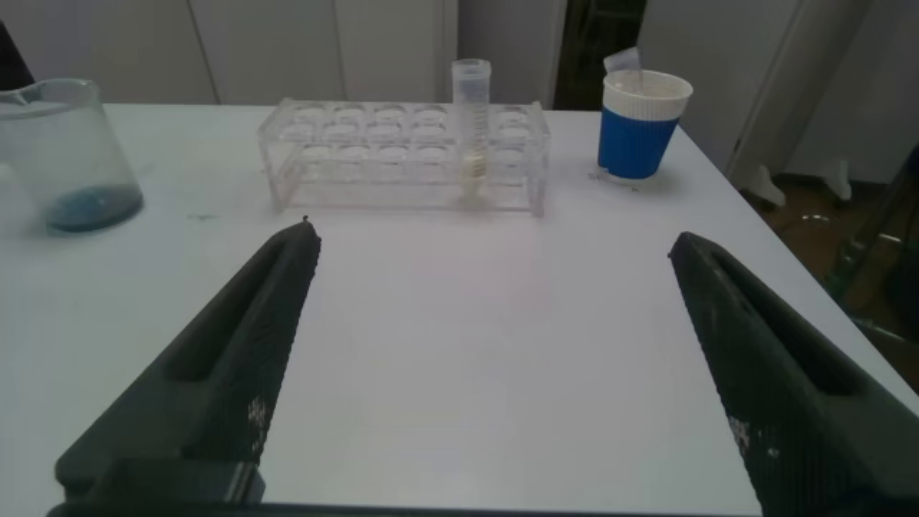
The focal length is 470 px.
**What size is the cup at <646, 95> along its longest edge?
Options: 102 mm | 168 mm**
102 mm

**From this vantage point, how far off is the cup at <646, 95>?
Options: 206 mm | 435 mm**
435 mm

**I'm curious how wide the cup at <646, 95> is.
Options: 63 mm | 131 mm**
63 mm

